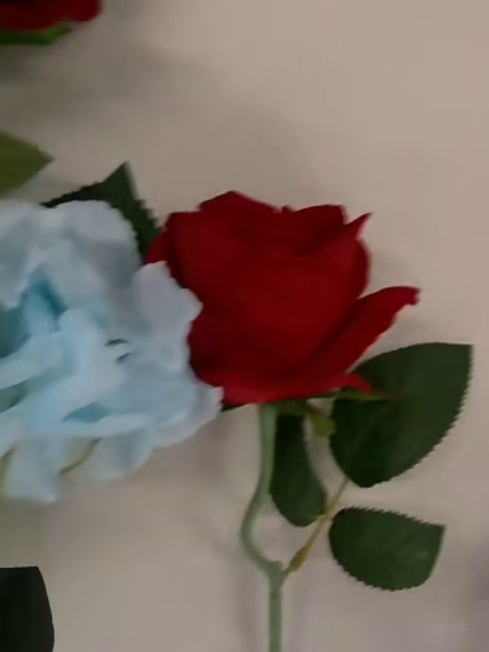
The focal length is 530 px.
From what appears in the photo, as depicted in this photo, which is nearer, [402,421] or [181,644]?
[402,421]

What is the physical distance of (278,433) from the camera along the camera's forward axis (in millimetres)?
213

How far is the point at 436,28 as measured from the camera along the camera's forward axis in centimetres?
18.1

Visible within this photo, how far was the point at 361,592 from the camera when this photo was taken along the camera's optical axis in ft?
0.784

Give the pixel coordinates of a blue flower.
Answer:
(59, 360)

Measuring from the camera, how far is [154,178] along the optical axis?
7.62 inches

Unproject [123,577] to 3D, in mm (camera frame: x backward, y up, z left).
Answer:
(-236, -112, 54)

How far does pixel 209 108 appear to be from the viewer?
188 millimetres

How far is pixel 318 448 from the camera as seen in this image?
0.221 meters

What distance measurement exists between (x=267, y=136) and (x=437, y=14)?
0.073 metres

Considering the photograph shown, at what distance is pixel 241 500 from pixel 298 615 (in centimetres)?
6.7

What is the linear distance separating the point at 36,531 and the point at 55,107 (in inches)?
6.80

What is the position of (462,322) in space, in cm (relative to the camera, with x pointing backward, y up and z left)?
(-20.8, 0.1, -8.8)

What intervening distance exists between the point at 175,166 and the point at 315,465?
0.133 m

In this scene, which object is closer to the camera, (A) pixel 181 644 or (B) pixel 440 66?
(B) pixel 440 66

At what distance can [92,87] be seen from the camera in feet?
0.610

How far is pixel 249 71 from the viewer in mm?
185
